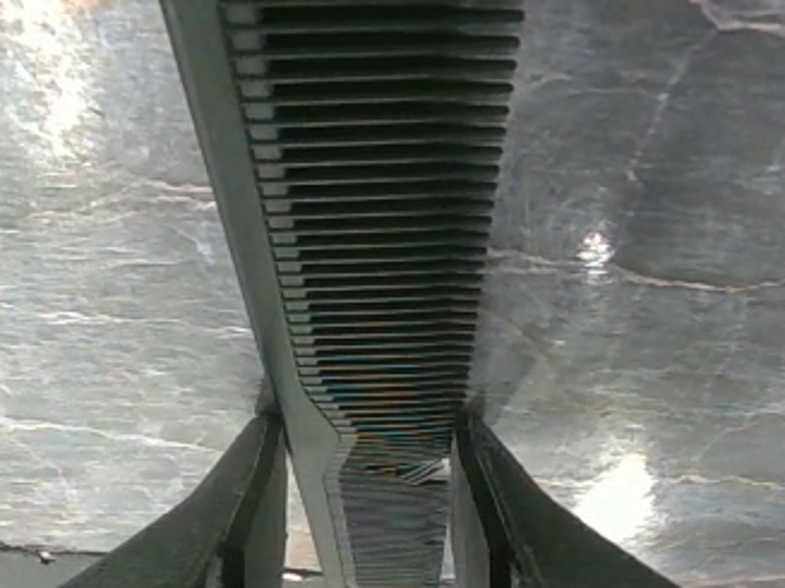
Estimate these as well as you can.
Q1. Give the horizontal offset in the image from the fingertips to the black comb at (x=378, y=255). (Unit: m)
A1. 0.001 metres to the right.

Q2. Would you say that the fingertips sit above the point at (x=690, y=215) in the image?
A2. No.

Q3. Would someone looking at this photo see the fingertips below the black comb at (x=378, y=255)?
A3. Yes.

